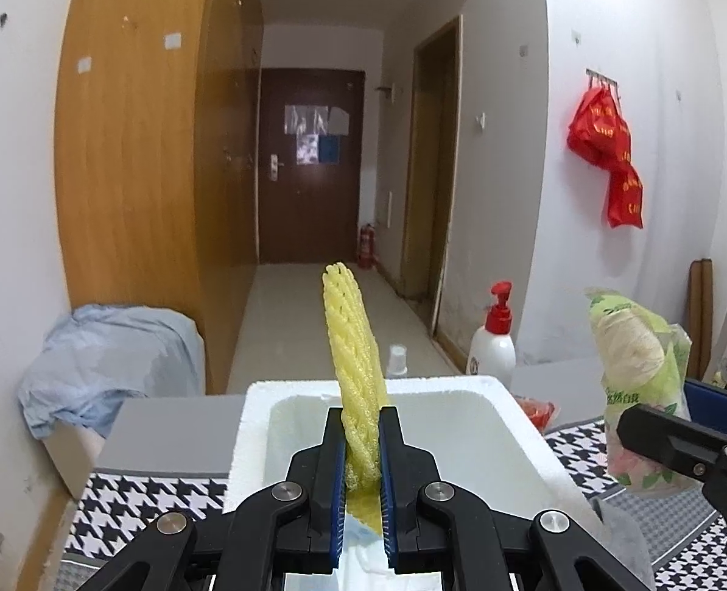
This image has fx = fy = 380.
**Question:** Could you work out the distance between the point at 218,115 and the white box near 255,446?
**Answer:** 169 cm

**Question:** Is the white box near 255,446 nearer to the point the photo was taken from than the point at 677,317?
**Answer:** yes

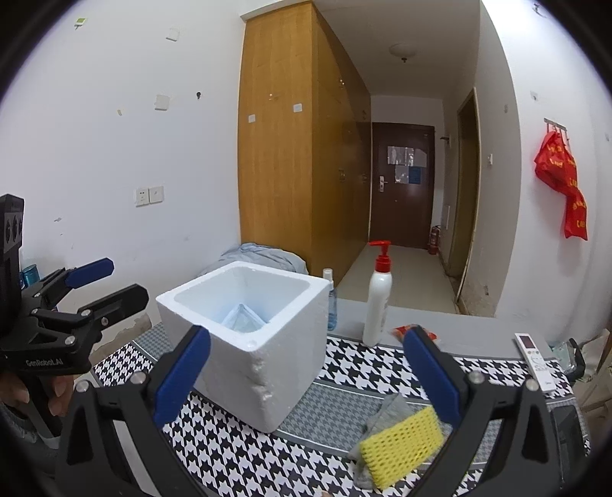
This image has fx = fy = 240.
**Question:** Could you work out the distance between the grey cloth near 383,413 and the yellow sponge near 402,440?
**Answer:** 5 cm

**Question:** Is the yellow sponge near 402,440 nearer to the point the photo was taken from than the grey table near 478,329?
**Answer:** yes

